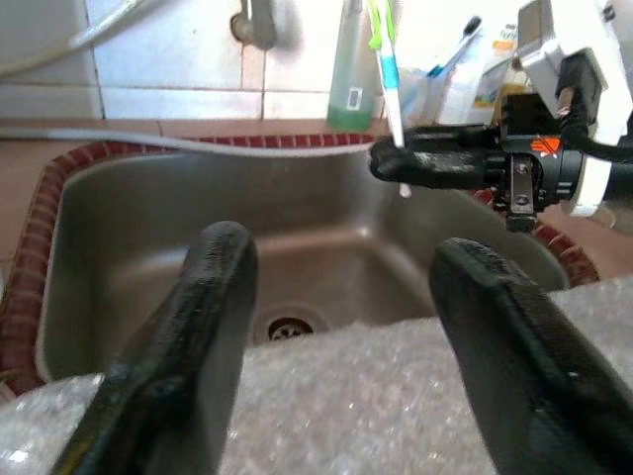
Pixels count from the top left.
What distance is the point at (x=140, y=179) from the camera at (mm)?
411 mm

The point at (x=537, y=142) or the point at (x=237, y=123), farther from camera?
the point at (x=237, y=123)

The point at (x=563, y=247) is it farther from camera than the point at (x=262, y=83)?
nope

